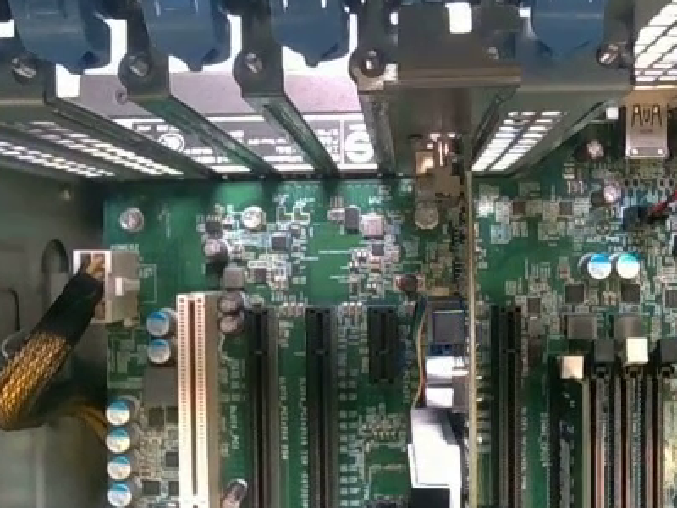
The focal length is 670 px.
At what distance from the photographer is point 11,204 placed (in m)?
0.20

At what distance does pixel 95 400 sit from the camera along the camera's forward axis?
23.2cm

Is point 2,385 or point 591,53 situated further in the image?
point 2,385

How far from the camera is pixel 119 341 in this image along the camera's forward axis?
0.23 meters

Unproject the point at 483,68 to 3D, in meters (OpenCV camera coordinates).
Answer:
(0.025, -0.032, 0.113)

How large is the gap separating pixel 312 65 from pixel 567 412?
0.507ft

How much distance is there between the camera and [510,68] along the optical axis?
11.3cm

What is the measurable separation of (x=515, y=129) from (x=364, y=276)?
9.2 cm

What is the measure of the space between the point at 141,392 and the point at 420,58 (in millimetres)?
162

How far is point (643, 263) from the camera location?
0.706ft

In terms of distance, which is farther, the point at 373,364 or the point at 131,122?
the point at 373,364

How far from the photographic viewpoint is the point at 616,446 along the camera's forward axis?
0.698 ft

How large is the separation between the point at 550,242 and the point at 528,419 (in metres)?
0.06

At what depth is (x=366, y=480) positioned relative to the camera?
0.730ft

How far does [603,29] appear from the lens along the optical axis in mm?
111

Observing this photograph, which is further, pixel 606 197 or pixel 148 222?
pixel 148 222

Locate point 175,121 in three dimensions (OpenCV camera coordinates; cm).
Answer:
(-3.3, -2.7, 14.1)
